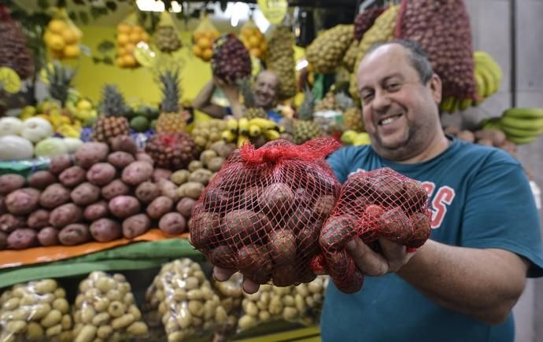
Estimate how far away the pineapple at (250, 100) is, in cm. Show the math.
Edges: (244, 78), (263, 118)
Real span ~ 36.7 cm
Apparent span = sqrt((263 - 244)**2 + (118 - 78)**2) = 44 px
Focal length ~ 360 px
Distance from the camera = focal length * real span / apparent span = 360 * 36.7 / 44 = 300.3 cm
